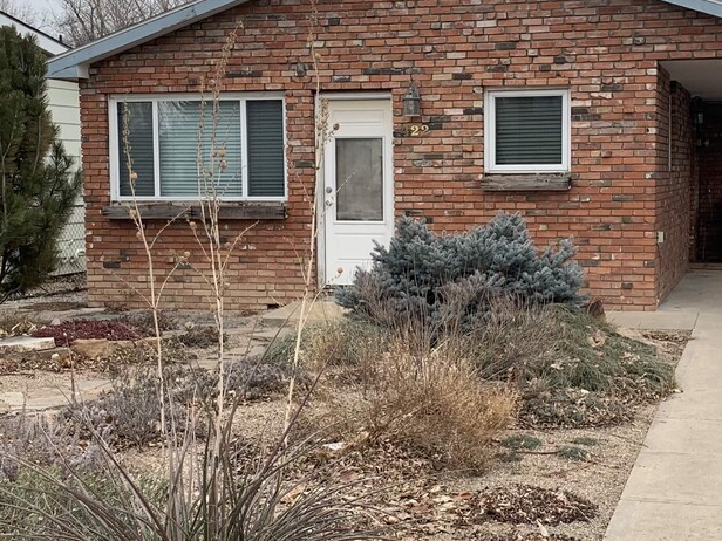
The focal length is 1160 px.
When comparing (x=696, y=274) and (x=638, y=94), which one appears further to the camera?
(x=696, y=274)

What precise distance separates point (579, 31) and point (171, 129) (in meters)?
4.78

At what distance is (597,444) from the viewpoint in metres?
6.91

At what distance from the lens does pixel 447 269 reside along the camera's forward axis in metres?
9.28

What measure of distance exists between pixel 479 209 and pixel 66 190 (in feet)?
14.6

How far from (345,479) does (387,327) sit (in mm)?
3245

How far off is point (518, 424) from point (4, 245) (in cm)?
591

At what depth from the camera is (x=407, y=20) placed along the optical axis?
42.4 ft

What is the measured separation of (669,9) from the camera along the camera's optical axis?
1224cm

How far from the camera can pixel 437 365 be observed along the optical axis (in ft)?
22.5

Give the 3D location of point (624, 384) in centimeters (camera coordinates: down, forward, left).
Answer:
(80, 825, -185)

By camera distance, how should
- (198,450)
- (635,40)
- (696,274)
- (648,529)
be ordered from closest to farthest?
(648,529) < (198,450) < (635,40) < (696,274)

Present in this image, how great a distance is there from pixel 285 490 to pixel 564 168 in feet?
28.0

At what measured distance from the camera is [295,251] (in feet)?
41.9

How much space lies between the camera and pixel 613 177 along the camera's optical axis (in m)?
12.5

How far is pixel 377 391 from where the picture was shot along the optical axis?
6.94 metres

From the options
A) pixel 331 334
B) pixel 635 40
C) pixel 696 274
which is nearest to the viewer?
pixel 331 334

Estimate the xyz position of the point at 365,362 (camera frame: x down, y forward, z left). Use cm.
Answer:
(62, 781, -3)

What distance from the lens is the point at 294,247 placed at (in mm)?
13019

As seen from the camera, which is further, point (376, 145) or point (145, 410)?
point (376, 145)

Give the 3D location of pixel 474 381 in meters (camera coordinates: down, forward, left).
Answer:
(0.68, 7.15, -0.69)

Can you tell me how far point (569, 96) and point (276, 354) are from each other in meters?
5.27

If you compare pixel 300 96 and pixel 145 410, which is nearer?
pixel 145 410
